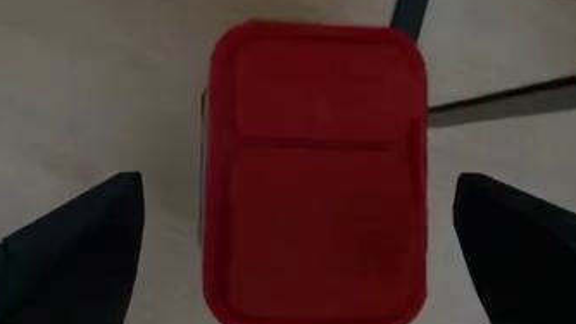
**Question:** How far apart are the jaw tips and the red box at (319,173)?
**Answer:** 0.3 in

